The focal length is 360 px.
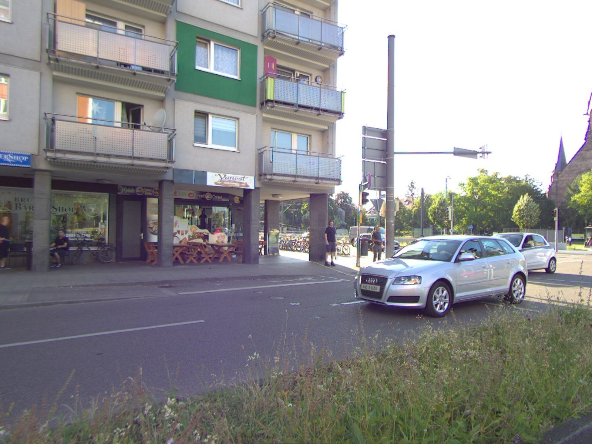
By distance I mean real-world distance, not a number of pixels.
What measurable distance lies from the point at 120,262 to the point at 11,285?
508 centimetres

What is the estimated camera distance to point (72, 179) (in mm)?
13965

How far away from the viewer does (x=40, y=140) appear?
35.8 feet

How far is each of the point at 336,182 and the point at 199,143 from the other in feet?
19.8

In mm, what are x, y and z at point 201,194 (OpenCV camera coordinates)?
(-4431, -1225, 17024)

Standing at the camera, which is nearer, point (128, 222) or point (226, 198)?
point (128, 222)

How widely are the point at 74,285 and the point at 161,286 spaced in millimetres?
2069

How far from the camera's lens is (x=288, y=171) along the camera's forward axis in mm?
15066

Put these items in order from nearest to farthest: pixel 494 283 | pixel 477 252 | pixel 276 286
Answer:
pixel 477 252, pixel 494 283, pixel 276 286

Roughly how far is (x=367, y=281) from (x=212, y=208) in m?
17.8

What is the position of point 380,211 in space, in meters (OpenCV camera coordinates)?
(4.57, -0.54, 19.89)

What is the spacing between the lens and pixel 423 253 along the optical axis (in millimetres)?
8664

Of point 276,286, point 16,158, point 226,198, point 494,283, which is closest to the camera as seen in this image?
point 494,283

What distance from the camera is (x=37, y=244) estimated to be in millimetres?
11186

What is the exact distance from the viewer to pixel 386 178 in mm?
19447

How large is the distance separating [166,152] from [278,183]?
4801 mm

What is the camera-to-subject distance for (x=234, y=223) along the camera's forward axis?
20.9 m

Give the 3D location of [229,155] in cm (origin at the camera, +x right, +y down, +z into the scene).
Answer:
(-263, -256, 1446)

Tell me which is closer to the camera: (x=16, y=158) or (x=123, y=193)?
(x=16, y=158)

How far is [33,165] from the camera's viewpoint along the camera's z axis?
434 inches

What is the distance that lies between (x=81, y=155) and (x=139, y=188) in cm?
437

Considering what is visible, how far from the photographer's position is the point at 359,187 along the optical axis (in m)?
16.0

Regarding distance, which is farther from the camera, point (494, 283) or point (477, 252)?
point (494, 283)
